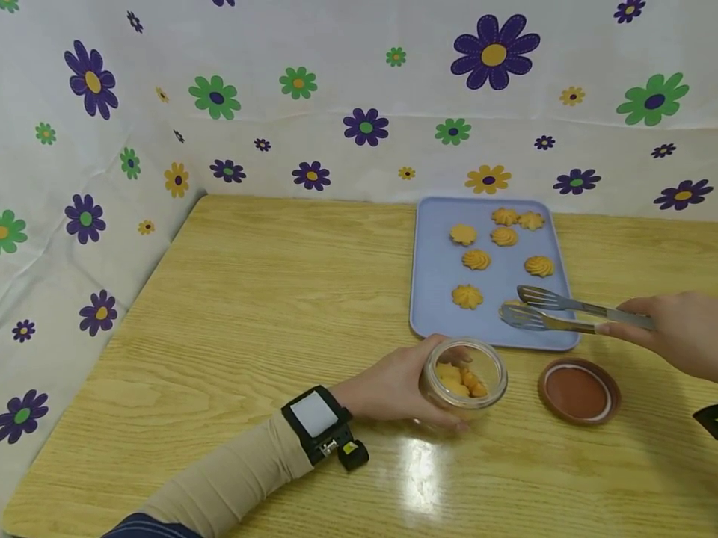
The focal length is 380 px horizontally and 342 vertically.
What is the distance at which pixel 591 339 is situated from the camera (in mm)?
513

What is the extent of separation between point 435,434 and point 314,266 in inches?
12.65

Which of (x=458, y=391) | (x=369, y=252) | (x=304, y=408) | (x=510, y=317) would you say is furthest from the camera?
(x=369, y=252)

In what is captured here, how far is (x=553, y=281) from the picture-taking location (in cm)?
56.5

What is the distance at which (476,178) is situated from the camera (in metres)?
0.640

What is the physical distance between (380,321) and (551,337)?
0.225 metres

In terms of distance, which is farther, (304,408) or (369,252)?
(369,252)

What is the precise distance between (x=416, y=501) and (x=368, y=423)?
9.8 centimetres

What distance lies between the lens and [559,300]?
497 mm

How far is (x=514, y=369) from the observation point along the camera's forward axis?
48.9 centimetres

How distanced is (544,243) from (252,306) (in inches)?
18.28

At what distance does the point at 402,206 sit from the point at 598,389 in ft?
1.396

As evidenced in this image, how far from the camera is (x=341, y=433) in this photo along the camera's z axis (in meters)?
0.389

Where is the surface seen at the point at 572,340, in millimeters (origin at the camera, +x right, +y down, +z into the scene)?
(275, 102, 497)

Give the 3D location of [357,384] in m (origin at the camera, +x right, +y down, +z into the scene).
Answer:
(-0.001, 0.139, 0.413)

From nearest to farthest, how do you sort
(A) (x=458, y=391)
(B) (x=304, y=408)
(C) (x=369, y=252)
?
1. (B) (x=304, y=408)
2. (A) (x=458, y=391)
3. (C) (x=369, y=252)

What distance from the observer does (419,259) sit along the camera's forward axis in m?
0.596

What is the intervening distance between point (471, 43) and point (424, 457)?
0.543m

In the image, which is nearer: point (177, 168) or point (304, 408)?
point (304, 408)

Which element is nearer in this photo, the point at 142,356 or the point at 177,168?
the point at 142,356

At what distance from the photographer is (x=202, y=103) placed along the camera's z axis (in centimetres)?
56.3

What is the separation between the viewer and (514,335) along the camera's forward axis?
1.661 ft

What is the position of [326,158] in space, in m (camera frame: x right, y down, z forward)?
(-0.056, -0.209, 0.649)
